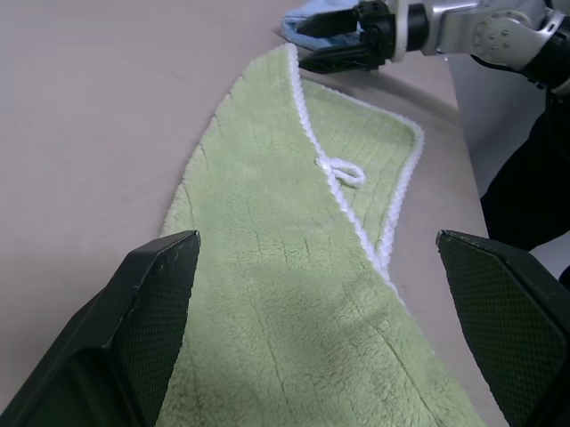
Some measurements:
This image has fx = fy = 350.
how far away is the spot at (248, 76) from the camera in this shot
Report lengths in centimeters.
33.2 centimeters.
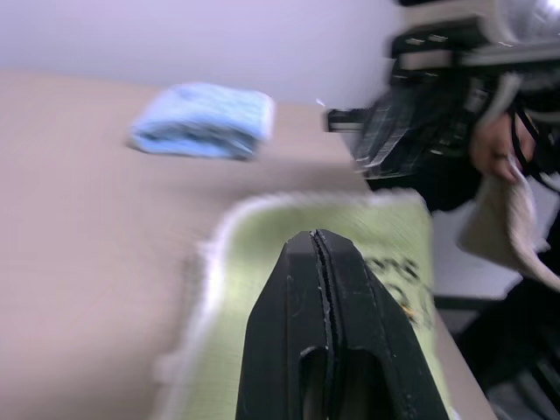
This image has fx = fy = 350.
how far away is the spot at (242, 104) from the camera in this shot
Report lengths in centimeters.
42.6 centimeters.
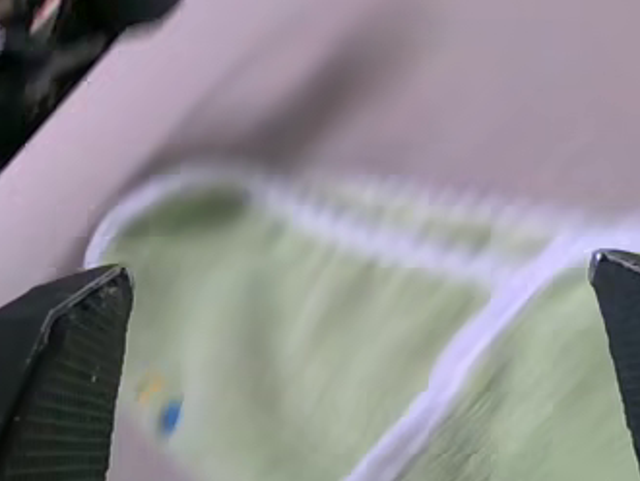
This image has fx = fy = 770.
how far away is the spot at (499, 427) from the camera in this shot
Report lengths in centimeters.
19.4 centimeters.
